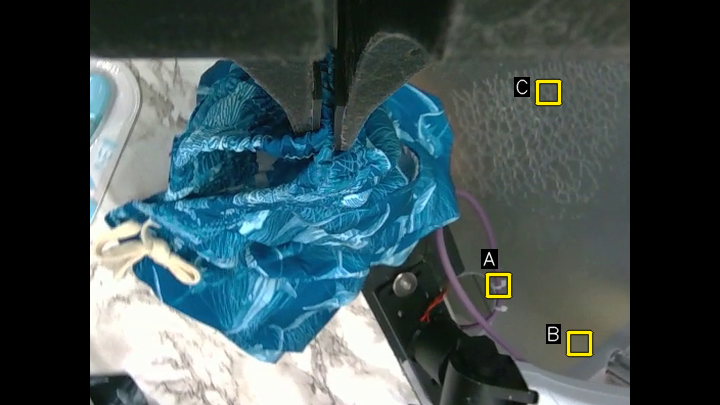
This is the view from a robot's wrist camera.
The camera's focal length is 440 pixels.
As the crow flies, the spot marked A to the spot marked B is 8 inches.
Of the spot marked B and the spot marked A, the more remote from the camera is the spot marked B.
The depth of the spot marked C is 22 inches.
